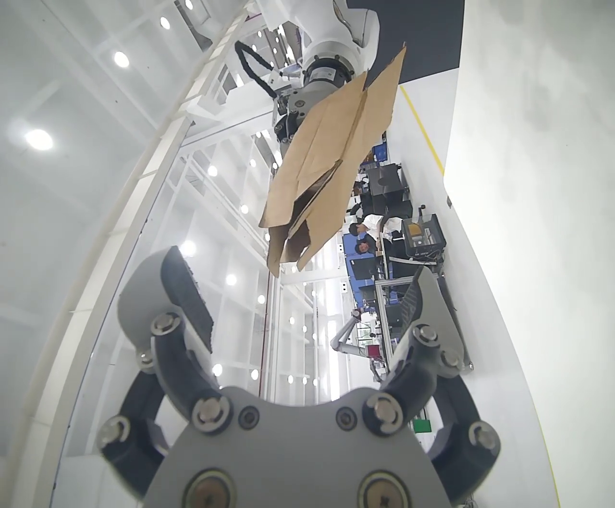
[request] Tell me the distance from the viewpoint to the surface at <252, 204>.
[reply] It's 750.4 cm away.
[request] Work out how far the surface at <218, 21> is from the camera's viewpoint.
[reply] Roughly 594.6 cm from the viewpoint.
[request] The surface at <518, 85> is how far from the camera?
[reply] The depth is 29.4 cm.
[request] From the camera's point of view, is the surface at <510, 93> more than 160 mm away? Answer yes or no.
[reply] yes
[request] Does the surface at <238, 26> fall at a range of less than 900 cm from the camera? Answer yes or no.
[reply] yes
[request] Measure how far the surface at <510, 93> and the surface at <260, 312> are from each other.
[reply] Just about 678.0 cm.
